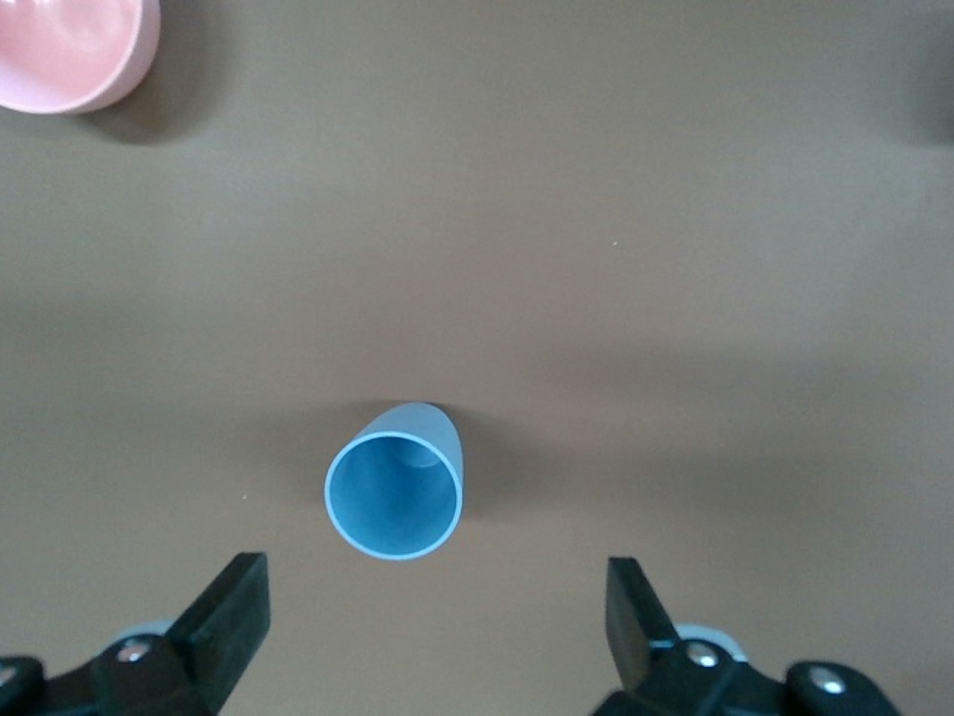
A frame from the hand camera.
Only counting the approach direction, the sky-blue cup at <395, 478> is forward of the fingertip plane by 24.7 cm.
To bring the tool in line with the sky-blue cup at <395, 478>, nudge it left.
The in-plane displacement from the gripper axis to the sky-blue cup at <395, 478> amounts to 4.8 cm to the left and 5.4 cm down.
